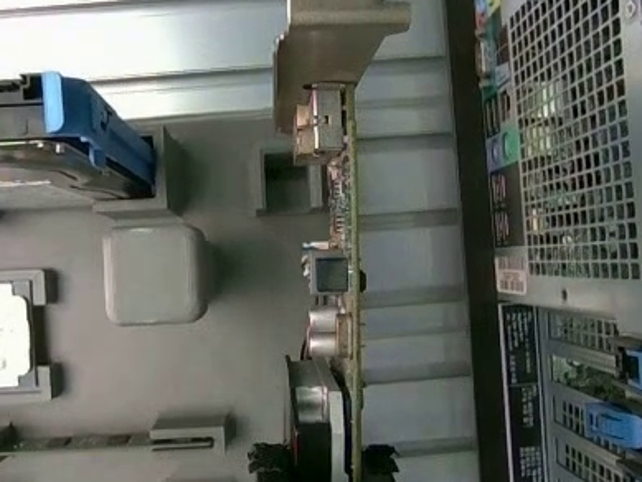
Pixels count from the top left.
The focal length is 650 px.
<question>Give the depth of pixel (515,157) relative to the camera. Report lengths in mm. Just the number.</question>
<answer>292</answer>
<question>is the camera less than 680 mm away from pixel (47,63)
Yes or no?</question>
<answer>Yes</answer>
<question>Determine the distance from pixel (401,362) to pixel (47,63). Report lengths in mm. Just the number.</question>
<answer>239</answer>
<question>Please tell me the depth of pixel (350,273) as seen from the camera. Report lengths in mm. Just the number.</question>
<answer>154</answer>
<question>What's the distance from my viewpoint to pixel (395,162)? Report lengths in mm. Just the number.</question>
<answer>339</answer>
